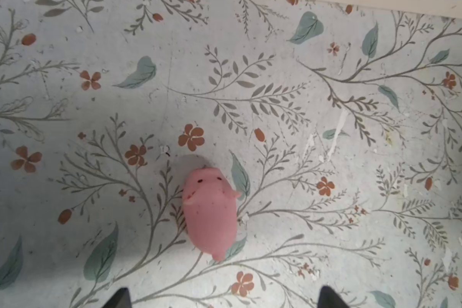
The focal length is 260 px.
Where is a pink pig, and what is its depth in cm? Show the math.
Location: (210, 215)
Edges: (183, 211), (237, 216)
Span in pixels = sqrt((237 - 183)^2 + (216 - 211)^2) = 54 px
True span ≈ 3.0 cm
Depth = focal length * true span / span in pixels = 260 * 3.0 / 54 = 14.4 cm
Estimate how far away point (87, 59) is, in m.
0.156
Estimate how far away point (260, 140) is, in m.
0.182
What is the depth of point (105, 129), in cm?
15.6
